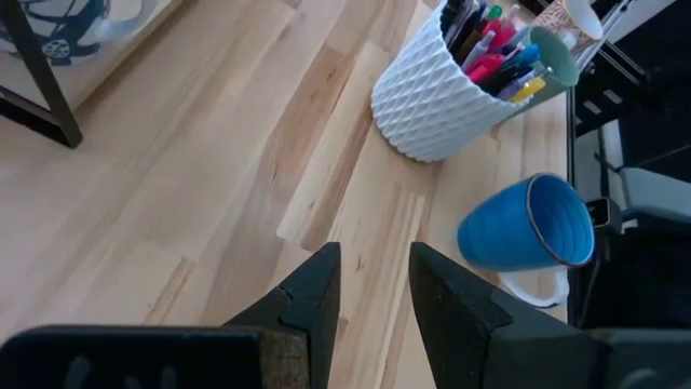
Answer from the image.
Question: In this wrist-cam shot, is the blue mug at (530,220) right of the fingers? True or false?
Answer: True

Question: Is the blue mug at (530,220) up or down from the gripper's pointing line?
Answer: Shift down.

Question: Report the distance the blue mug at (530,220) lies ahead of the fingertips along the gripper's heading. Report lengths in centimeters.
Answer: About 16.9 centimeters along the axis.

